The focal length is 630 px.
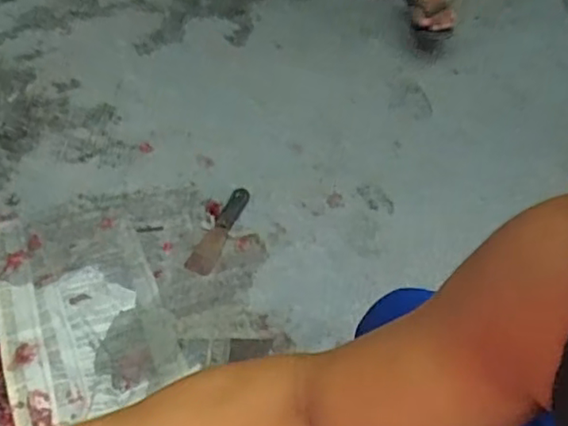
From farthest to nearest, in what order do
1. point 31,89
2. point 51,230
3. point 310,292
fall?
point 31,89
point 51,230
point 310,292

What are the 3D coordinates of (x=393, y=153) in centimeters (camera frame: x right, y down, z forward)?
(22.8, -12.4, 130.8)

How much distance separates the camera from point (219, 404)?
0.405m

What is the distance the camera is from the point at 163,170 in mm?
1277

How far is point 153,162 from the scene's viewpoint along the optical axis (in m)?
1.291

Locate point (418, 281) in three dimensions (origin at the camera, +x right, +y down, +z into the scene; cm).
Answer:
(23.1, 11.7, 108.6)

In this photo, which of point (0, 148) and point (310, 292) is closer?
point (310, 292)

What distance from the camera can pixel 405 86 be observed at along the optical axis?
4.616 feet

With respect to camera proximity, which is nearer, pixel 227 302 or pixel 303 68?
pixel 227 302

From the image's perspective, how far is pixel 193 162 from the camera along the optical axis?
1.300 m

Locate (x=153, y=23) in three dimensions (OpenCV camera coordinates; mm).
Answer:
(-365, -530, 1760)

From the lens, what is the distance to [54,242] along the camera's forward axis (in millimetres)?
1167

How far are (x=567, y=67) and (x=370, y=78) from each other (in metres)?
0.437

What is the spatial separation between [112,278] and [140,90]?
0.588 m

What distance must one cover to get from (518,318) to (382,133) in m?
1.083

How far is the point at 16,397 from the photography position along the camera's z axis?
911 millimetres

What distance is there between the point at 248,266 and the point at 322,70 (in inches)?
22.81

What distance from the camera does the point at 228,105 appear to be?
1460 millimetres

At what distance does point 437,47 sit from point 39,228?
970mm

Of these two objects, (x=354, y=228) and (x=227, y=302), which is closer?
(x=227, y=302)

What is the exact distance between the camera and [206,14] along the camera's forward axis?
1.772 m

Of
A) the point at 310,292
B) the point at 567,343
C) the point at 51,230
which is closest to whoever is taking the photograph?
the point at 567,343

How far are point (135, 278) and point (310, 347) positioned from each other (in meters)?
0.331
